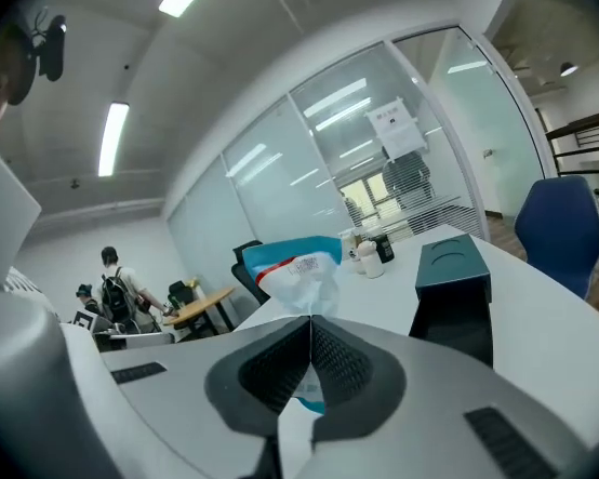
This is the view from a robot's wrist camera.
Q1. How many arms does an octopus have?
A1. An octopus has eight arms.

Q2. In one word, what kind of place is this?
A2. Office

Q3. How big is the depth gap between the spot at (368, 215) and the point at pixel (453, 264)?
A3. 104 centimeters

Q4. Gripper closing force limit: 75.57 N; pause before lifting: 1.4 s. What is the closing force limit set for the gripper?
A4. 75.57 N

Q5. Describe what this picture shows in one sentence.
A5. A gripper's dark jaws are at a blue and white packet above a white table, in a room with glass partitions and people in the background.

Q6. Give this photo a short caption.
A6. Gripper with a packet in an office

